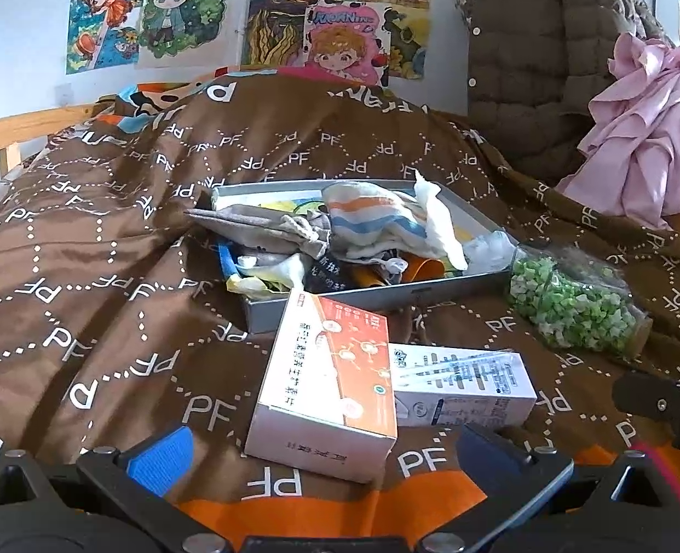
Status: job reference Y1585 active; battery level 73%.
distance from camera to the spot at pixel column 65, row 226?
About 0.320 meters.

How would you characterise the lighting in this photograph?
Bright and fairly even

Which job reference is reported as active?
Y1585

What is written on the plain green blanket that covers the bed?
The blanket is not plain green; it is brown with a pattern that includes the letters "PF".

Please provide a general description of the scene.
A brown patterned blanket covers a bed, and on it rest a grey tray of assorted items, two cartons and a clear bag of green pieces. Colourful pictures are attached to the wall behind, and a dark padded garment and pink fabric are at the upper right. Parts of a black gripper with blue pads are visible along the bottom edge.

Estimate the distance from the camera to the white-and-blue box located at column 463, row 383.
About 0.267 meters.

